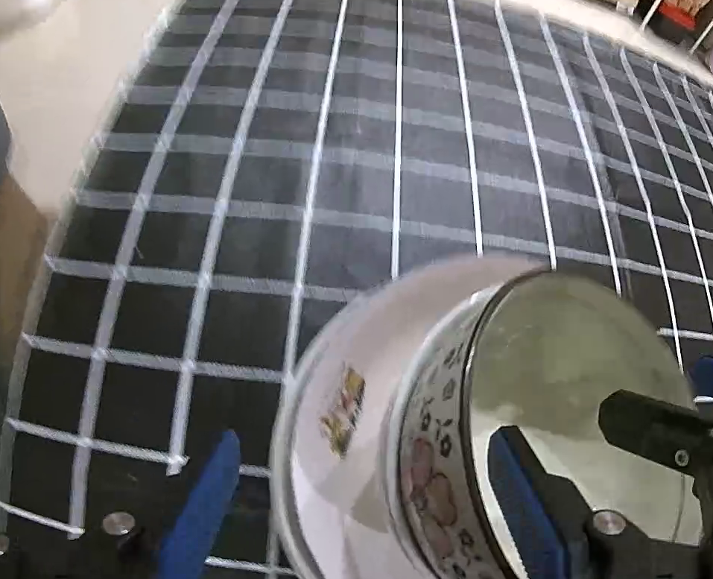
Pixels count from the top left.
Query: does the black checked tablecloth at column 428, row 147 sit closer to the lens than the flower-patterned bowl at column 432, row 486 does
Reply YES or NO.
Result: NO
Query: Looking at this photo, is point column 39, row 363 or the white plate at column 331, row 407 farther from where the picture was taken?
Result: point column 39, row 363
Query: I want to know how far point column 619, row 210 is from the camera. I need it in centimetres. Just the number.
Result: 28.3
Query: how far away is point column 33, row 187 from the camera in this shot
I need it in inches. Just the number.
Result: 27.7
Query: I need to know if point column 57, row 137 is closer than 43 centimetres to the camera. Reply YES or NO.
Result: NO
